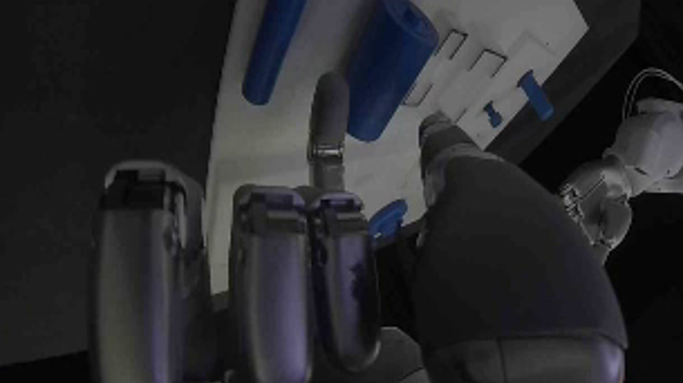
grip width for the thick blue cylinder at pixel (397, 39) ... 3 cm.
the thick blue cylinder at pixel (397, 39) range from camera ... 13 cm.
